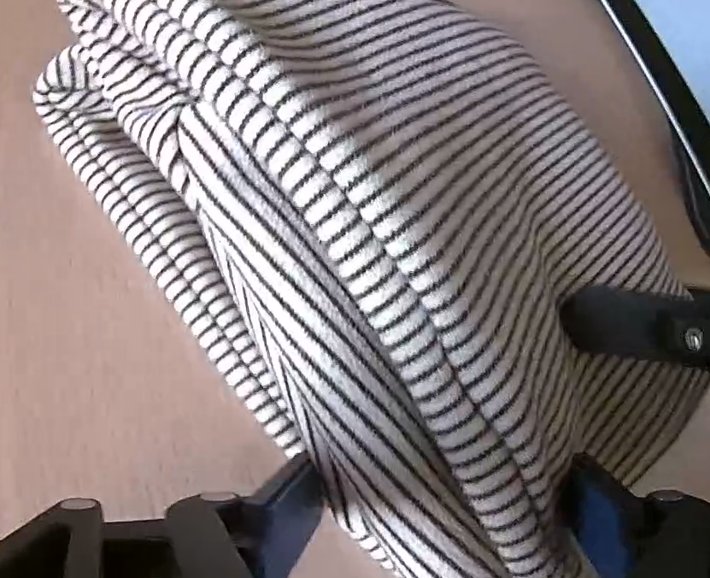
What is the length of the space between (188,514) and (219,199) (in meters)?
0.068

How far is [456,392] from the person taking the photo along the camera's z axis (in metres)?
0.127

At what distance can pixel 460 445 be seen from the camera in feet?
0.417

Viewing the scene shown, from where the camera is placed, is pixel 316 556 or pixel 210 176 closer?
pixel 210 176

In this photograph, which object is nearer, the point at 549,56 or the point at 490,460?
the point at 490,460

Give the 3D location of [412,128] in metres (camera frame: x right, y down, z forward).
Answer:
(0.012, -0.036, 0.140)

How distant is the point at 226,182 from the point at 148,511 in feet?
0.264

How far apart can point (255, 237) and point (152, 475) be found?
0.066 metres

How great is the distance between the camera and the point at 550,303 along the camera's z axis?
0.503 feet

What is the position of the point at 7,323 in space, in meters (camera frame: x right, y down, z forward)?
(-0.090, 0.008, 0.148)

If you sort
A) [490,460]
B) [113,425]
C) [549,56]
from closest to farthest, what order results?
[490,460], [113,425], [549,56]

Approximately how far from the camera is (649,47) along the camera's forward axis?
0.377m

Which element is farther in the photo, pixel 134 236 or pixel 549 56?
pixel 549 56

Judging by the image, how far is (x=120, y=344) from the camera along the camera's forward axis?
0.530 ft

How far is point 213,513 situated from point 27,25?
0.179 m

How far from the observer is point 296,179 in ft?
0.415

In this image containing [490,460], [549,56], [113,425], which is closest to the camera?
[490,460]

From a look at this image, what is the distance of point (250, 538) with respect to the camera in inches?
3.89

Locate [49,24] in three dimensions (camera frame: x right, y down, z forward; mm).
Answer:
(-108, -91, 191)

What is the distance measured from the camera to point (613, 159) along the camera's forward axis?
34.0cm

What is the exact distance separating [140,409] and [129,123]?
0.071 m

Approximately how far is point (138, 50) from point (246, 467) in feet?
0.354

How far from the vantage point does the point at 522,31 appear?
0.348m
